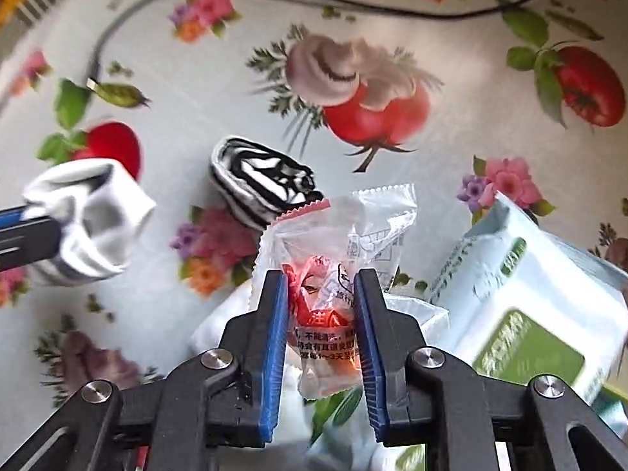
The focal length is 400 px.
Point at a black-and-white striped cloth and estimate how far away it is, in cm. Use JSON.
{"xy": [261, 182], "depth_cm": 19.7}
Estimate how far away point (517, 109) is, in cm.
23.2
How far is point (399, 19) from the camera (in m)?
0.260
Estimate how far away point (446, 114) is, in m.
0.234
